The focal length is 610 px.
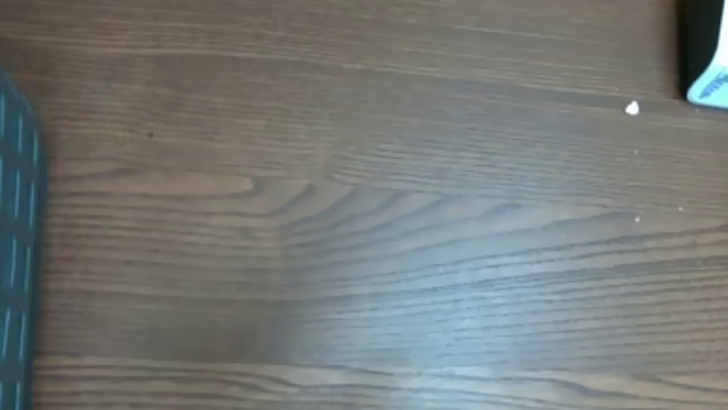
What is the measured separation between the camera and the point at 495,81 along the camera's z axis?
45.4cm

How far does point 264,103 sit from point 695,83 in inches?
12.53

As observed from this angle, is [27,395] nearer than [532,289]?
Yes

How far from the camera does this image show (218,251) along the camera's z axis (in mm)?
413

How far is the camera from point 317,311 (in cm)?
40.4

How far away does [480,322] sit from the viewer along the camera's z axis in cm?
40.6

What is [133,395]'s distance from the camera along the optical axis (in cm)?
38.8

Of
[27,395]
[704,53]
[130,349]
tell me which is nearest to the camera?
[27,395]

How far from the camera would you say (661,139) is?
17.65 inches

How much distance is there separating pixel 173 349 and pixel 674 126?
15.61 inches

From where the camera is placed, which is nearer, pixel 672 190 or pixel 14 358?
pixel 14 358

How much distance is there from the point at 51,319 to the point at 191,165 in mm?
126

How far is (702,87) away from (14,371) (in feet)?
1.575

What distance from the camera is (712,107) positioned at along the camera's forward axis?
1.500ft

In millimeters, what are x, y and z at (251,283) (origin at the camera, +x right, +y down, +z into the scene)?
(-71, 52, 408)

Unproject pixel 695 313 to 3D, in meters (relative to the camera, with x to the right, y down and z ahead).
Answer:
(0.244, 0.080, 0.414)

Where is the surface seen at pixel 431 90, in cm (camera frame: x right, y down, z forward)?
(5.1, -8.3, 44.9)

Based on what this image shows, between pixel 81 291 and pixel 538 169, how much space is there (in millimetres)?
314

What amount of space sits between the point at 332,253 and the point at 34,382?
7.52 inches

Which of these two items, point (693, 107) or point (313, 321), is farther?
point (693, 107)

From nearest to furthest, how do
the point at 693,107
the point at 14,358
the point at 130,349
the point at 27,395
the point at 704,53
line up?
the point at 14,358 < the point at 27,395 < the point at 130,349 < the point at 704,53 < the point at 693,107

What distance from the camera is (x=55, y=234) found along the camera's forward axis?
41.2cm

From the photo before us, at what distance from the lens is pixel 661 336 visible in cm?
40.8
